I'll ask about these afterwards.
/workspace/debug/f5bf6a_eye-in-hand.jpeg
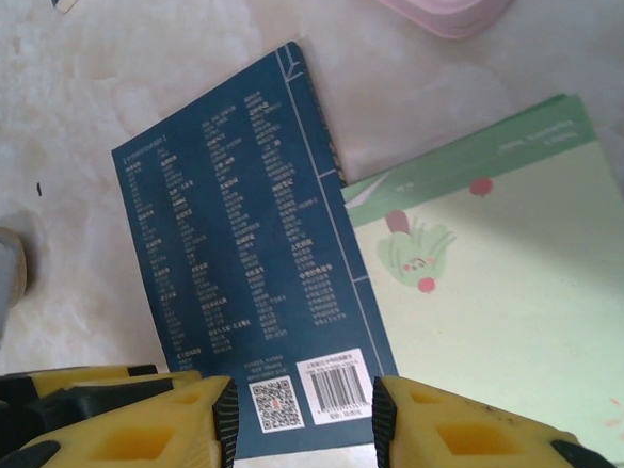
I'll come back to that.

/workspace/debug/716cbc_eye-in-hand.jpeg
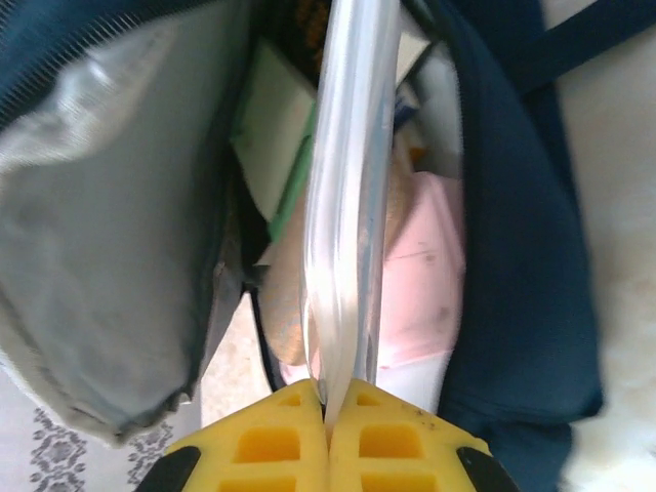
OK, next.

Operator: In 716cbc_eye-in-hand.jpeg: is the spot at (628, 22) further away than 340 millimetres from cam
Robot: no
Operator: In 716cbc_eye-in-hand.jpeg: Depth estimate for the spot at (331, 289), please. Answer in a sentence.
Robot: The spot at (331, 289) sits about 80 millimetres away.
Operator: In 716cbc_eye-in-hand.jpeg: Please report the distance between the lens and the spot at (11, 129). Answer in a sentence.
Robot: I'd say 96 millimetres.
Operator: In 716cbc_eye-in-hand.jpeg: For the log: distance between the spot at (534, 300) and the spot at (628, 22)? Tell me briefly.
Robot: approx 121 millimetres
